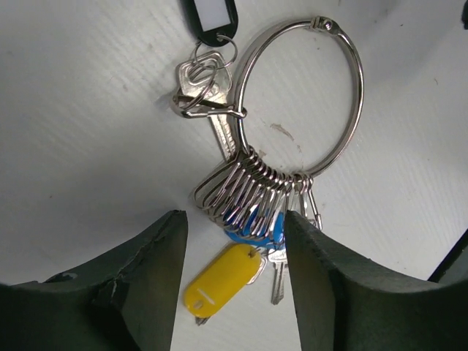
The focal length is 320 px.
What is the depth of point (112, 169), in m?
0.13
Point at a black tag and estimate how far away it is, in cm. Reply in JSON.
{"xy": [207, 14], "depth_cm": 13.2}
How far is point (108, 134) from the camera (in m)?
0.13
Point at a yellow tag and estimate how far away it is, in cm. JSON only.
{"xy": [230, 270], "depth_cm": 17.2}
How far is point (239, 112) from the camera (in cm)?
14.9
